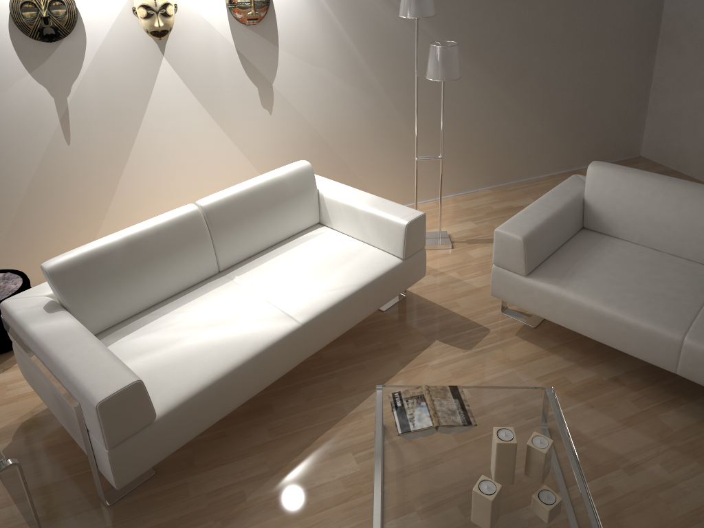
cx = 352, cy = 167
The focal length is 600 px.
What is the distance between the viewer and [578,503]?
75.0 inches

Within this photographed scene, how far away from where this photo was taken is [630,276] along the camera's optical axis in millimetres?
2802

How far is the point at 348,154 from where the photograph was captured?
13.6ft

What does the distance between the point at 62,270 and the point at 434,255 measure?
2.18 meters

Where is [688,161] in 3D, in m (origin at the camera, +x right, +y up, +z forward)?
(2.67, 0.05, 4.77)

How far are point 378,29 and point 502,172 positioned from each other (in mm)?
1588

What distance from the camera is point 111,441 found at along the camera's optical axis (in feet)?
6.57

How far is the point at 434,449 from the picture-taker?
6.94ft

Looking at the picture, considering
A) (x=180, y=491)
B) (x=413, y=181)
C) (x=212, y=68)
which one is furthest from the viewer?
(x=413, y=181)

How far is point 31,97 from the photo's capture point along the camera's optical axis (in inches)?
129

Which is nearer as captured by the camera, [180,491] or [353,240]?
[180,491]

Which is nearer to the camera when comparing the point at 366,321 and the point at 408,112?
the point at 366,321

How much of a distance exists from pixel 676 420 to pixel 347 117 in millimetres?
2482

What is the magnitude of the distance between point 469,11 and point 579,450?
9.12ft

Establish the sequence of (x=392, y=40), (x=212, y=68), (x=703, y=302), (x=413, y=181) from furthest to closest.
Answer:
(x=413, y=181), (x=392, y=40), (x=212, y=68), (x=703, y=302)

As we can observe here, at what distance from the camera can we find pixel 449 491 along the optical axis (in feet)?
6.43

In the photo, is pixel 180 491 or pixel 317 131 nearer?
pixel 180 491

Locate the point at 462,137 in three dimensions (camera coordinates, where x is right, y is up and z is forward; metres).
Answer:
(0.81, 0.23, 4.44)

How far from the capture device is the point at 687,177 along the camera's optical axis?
187 inches

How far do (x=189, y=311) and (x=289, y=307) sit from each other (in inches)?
17.5

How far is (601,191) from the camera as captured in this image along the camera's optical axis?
124 inches

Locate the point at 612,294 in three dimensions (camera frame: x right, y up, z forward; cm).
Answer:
(116, -57, 269)

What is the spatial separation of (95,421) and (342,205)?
165cm
